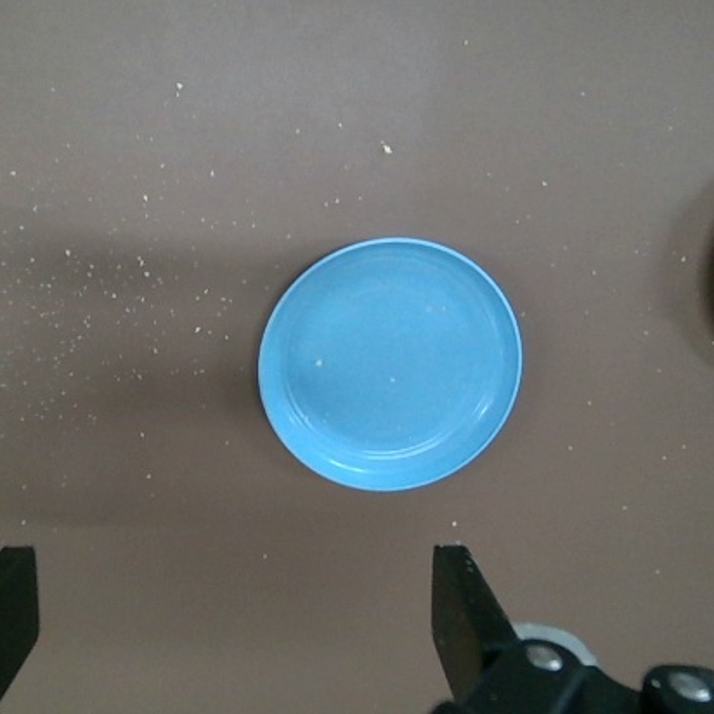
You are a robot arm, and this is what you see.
Edge to edge, how wide is the plate @ (390, 345)?
~197 millimeters
In this picture, how far from the camera is the plate @ (390, 345)?
~516 millimeters
